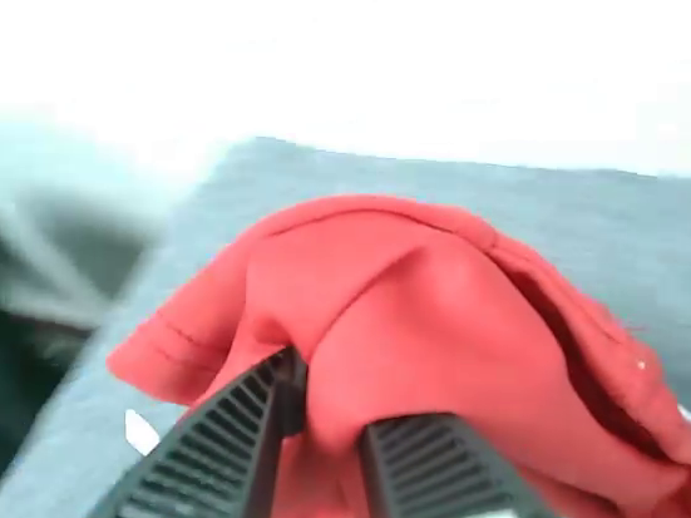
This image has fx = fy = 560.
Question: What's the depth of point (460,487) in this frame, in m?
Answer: Around 0.087 m

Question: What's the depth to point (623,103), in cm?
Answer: Around 43.3 cm

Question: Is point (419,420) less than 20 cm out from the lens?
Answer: Yep

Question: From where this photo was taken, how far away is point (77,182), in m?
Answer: Around 0.866 m

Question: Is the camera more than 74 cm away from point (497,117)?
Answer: Nope

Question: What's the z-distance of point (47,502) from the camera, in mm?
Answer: Around 412 mm

